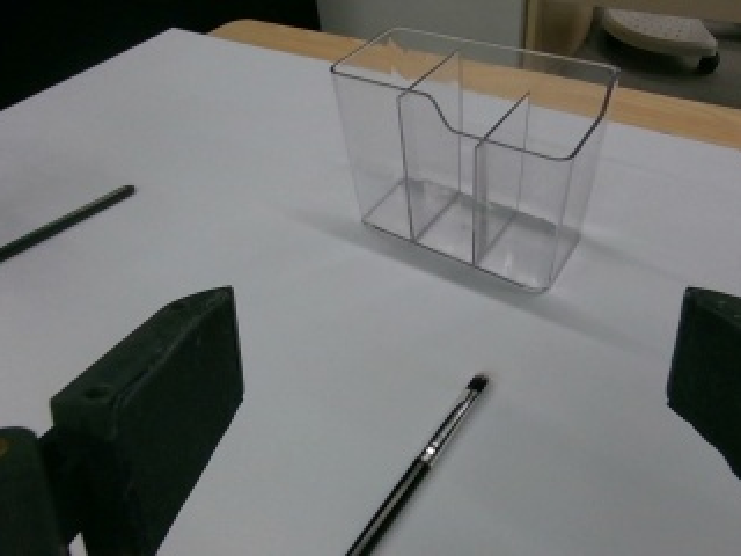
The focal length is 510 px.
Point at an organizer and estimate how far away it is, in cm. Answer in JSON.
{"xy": [473, 116], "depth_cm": 28.3}
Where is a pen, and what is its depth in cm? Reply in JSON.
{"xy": [33, 237], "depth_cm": 33.7}
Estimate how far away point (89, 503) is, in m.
0.062
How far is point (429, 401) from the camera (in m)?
0.233
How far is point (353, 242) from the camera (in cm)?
31.2
